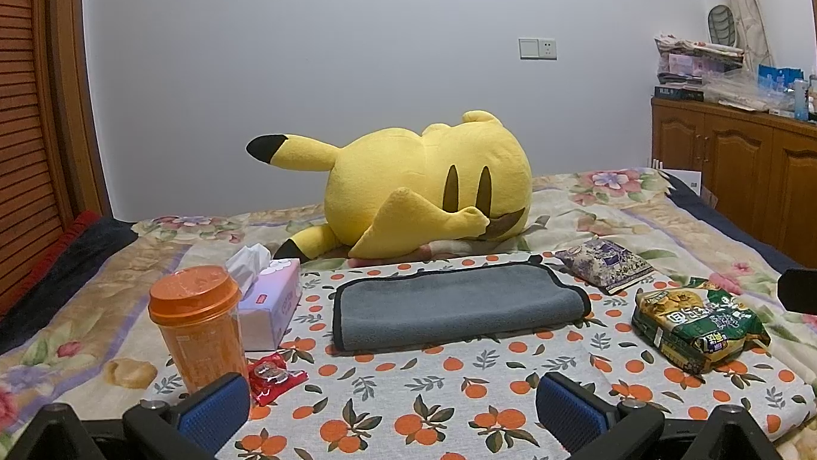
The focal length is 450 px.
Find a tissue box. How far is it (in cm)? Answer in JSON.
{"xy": [270, 303], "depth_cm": 49.5}
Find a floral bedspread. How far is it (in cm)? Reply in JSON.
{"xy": [439, 419], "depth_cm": 37.7}
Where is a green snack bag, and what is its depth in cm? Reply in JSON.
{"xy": [696, 324], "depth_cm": 39.4}
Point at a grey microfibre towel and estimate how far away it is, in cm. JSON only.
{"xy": [450, 306], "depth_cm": 54.2}
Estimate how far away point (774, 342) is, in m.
0.410
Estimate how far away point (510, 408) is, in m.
0.380
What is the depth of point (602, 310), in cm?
52.7
